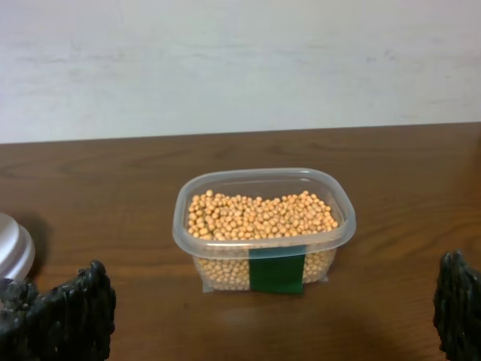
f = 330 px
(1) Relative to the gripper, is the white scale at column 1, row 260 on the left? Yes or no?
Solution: Yes
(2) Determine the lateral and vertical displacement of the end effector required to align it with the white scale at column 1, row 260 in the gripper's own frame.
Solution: Left: 235 mm / down: 112 mm
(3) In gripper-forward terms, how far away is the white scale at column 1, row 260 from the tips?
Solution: 155 mm
